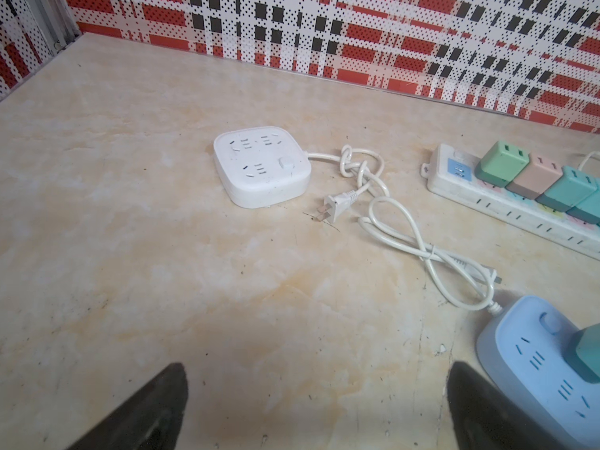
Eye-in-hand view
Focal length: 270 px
| camera-to-point (x=391, y=427) distance | 7.8 inches |
| measured depth of point (x=560, y=270) | 12.6 inches |
| depth separation point (x=201, y=299) to point (x=169, y=39) | 11.1 inches |
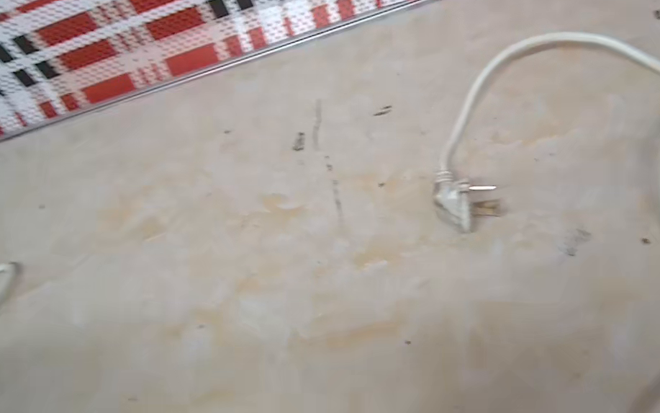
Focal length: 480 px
| camera-to-point (x=160, y=121) distance | 20.4 inches |
| measured depth of point (x=343, y=282) | 12.6 inches |
| depth separation point (x=225, y=212) to point (x=23, y=225) | 3.0 inches |
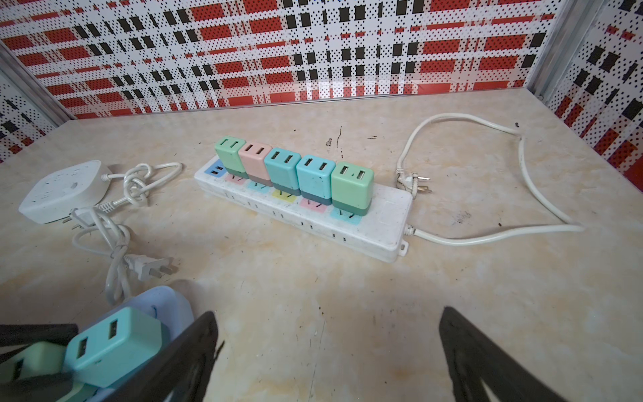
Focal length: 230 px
| camera-to-point (x=387, y=160) distance | 13.9 inches |
| measured depth of point (x=224, y=73) | 21.8 inches |
| depth separation point (x=539, y=327) to point (x=475, y=217) | 3.0 inches |
